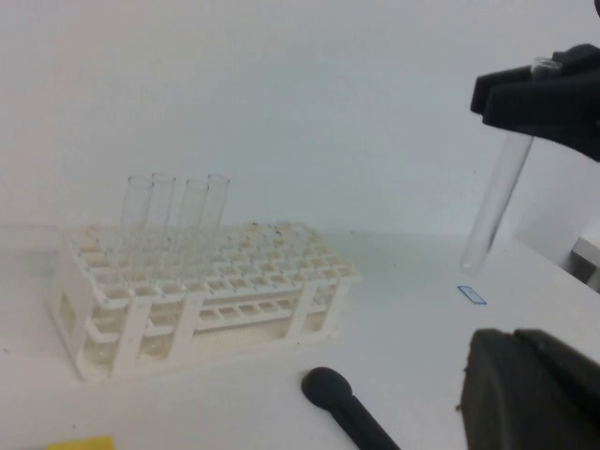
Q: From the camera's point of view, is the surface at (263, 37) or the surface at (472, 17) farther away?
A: It would be the surface at (472, 17).
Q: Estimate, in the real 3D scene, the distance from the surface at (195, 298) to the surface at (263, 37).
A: Somewhere around 306 mm.
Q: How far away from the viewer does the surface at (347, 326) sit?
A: Estimated at 580 mm.
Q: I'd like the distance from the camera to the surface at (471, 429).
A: Roughly 111 mm from the viewpoint.
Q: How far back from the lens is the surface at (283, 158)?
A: Its depth is about 678 mm.
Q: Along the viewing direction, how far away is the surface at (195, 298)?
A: It's 424 mm away.
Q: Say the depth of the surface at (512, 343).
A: Roughly 104 mm.
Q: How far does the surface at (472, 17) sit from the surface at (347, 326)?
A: Just about 415 mm.
